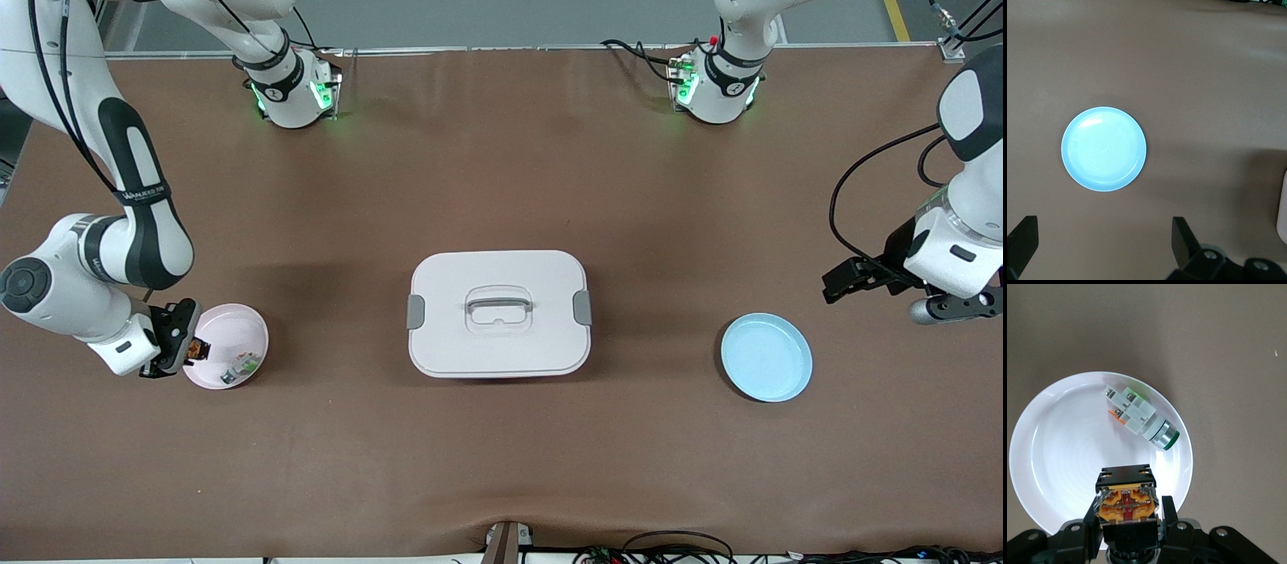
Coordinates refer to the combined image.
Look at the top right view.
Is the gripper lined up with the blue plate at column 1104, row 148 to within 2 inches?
yep
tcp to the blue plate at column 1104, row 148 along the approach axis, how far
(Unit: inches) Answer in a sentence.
Along where the gripper points, the separation between its tips and the blue plate at column 1104, row 148 is 13.7 inches.
